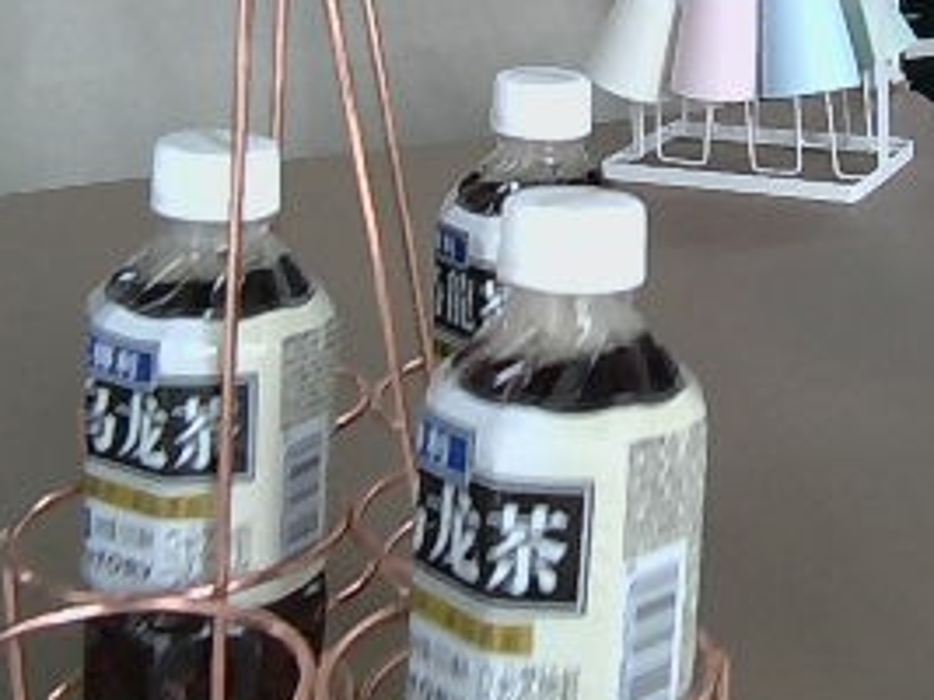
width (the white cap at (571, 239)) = 2.8 centimetres
